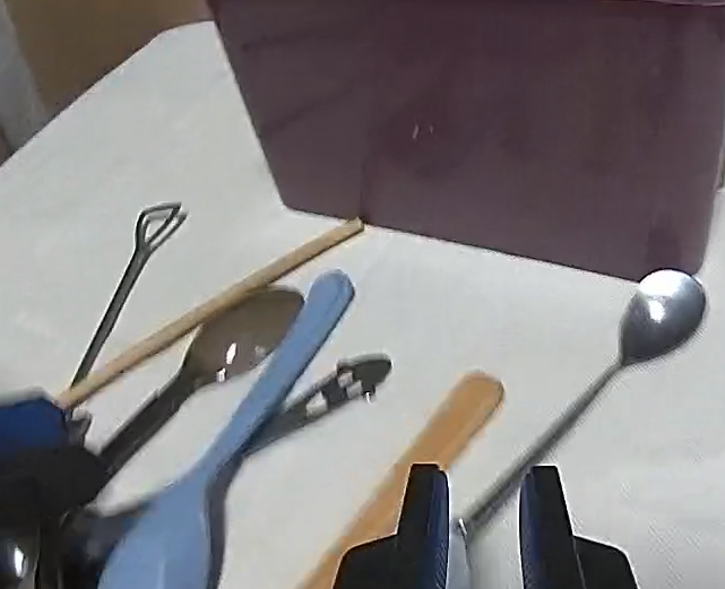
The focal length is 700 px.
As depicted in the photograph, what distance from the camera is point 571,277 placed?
0.761 feet

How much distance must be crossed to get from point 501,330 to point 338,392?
5.6cm

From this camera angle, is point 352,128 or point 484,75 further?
point 352,128

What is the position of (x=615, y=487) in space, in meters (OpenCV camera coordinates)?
(0.066, 0.052, 0.172)

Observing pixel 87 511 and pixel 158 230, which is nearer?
pixel 87 511

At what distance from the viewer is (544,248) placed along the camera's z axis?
9.21 inches

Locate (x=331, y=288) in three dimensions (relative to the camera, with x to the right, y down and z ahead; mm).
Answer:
(-11, -2, 253)

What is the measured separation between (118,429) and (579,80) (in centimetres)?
18.6

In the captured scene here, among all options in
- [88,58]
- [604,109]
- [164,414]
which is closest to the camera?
[604,109]

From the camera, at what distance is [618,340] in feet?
0.679

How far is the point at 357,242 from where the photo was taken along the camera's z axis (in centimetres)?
27.2

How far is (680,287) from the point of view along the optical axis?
0.691ft

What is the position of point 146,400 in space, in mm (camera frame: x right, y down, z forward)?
(-77, 36, 236)

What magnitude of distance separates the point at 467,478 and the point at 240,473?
6.9 centimetres

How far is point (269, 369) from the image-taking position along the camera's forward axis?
0.753 ft

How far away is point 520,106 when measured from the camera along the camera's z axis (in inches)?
7.77

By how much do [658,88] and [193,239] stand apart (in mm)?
202

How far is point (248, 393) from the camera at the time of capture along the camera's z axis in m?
0.223

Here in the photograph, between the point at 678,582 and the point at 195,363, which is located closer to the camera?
the point at 678,582

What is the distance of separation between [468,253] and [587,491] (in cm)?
10.6

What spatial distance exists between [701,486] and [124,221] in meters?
0.274

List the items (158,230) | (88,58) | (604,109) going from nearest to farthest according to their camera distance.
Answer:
(604,109)
(158,230)
(88,58)

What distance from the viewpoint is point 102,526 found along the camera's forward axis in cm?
20.1
